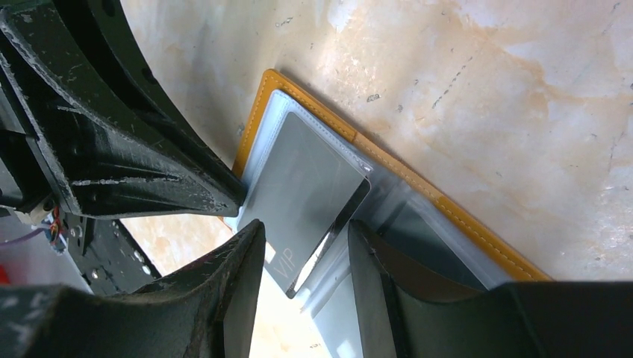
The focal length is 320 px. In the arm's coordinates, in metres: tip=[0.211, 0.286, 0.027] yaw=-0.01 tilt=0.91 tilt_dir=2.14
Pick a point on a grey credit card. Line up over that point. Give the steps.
Grey credit card: at (308, 192)
Where the gripper would land: (323, 219)
Gap right in the picture: about -0.009 m
Gap up in the picture: about 0.013 m
Picture right, in the arm's axes = (cos(yaw), sin(yaw)) = (cos(-0.01), sin(-0.01)) = (1.000, -0.010)
Picture up, in the arm's axes = (-sin(yaw), cos(yaw)) = (0.010, 1.000)
Move = gap right * picture right + gap up * picture up = -0.009 * (1.000, -0.010) + 0.013 * (0.010, 1.000) = (-0.009, 0.013) m
New position = tip + move = (0.211, 0.286) + (-0.009, 0.013) = (0.202, 0.299) m
Distance to move = sqrt((-0.009)^2 + 0.013^2) = 0.016 m
Lined up before the move (within 0.02 m)? 0.016 < 0.02, so yes
